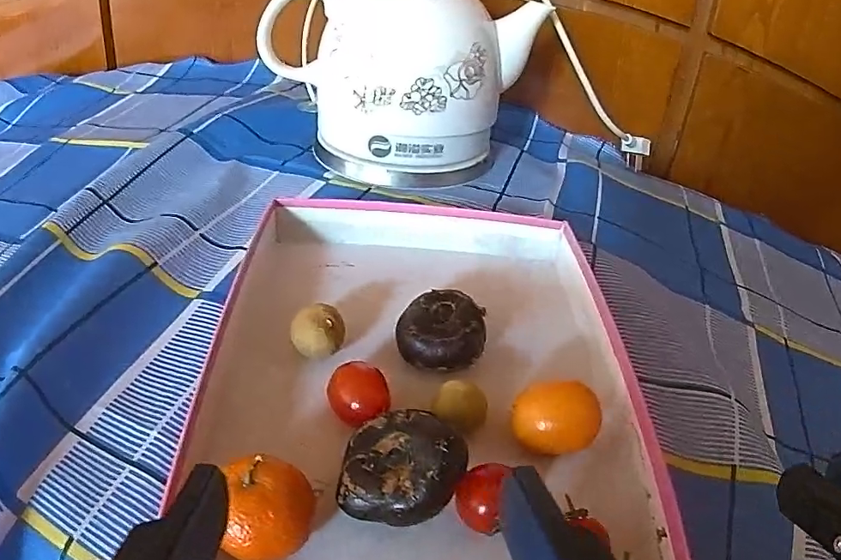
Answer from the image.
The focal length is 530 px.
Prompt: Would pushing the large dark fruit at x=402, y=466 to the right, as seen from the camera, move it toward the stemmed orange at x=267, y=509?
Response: no

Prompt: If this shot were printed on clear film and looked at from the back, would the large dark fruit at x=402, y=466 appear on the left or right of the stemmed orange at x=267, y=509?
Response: left

